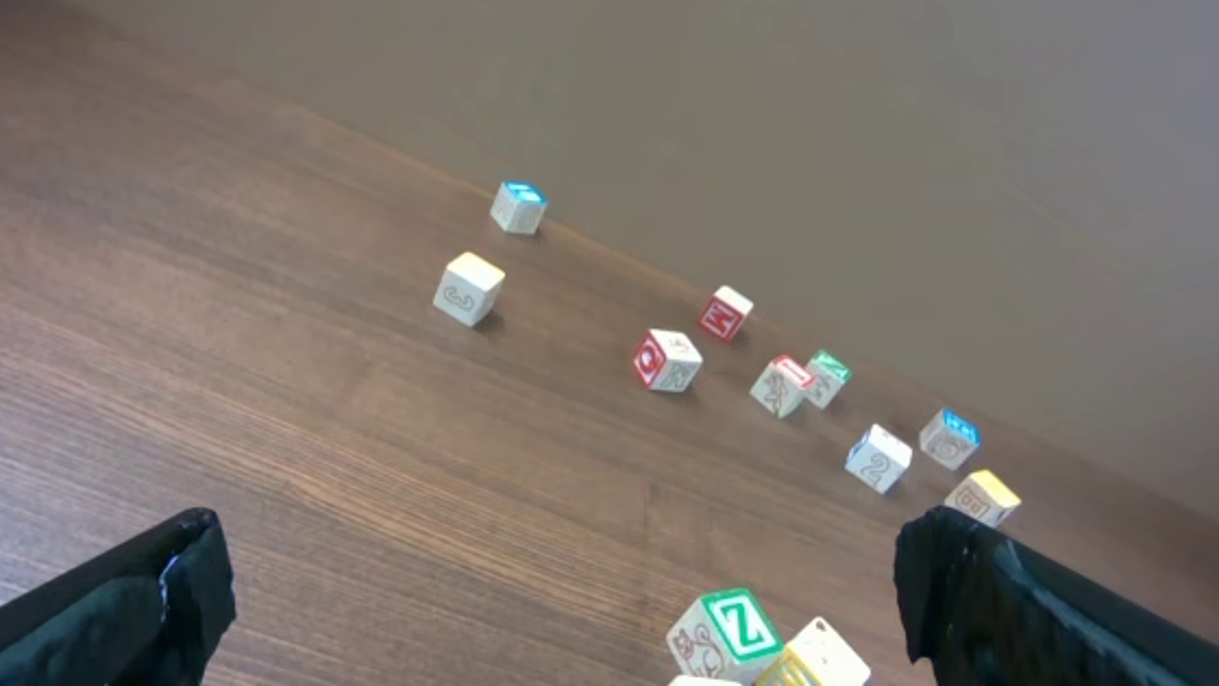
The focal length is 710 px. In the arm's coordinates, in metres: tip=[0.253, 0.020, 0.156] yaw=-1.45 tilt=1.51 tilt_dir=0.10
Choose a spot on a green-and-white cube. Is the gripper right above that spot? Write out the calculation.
Green-and-white cube: pixel (721, 639)
Spot straight below the gripper: below the picture
Error right in the picture ≈ 0.128 m
Error up in the picture ≈ 0.110 m
Picture right, in the arm's axes = (cos(yaw), sin(yaw)) = (cos(-1.45), sin(-1.45)) = (0.121, -0.993)
Picture up, in the arm's axes = (-sin(yaw), cos(yaw)) = (0.993, 0.121)
Move = error right · picture right + error up · picture up = 0.128 · (0.121, -0.993) + 0.110 · (0.993, 0.121) = (0.125, -0.114) m
New position = tip + move = (0.253, 0.020) + (0.125, -0.114) = (0.378, -0.094) m
Distance to move = √(0.125² + (-0.114)²) = 0.169 m
Lined up (within 0.02 m)? 0.169 ≥ 0.02, so no
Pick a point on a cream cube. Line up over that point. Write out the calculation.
Cream cube: pixel (471, 284)
Spot straight below the gripper: below the picture
Error right in the picture ≈ -0.005 m
Error up in the picture ≈ 0.311 m
Picture right, in the arm's axes = (cos(yaw), sin(yaw)) = (cos(-1.45), sin(-1.45)) = (0.121, -0.993)
Picture up, in the arm's axes = (-sin(yaw), cos(yaw)) = (0.993, 0.121)
Move = error right · picture right + error up · picture up = -0.005 · (0.121, -0.993) + 0.311 · (0.993, 0.121) = (0.308, 0.043) m
New position = tip + move = (0.253, 0.020) + (0.308, 0.043) = (0.561, 0.063) m
Distance to move = √(0.308² + 0.043²) = 0.311 m
Lined up before the move (within 0.02 m)? 0.311 ≥ 0.02, so no
